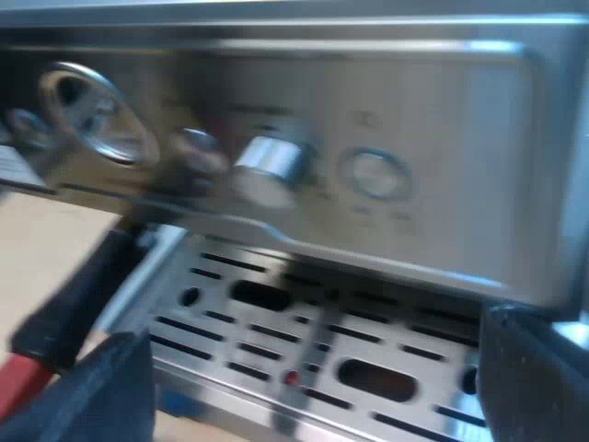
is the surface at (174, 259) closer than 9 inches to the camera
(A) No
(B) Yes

A

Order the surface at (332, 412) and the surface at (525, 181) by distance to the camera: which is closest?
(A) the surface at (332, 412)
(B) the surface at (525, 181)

B

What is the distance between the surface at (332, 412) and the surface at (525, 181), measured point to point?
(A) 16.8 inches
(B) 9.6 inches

B

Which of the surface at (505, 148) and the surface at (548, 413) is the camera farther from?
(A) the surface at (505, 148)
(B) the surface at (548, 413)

A

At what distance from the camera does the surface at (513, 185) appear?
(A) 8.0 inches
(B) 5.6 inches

B

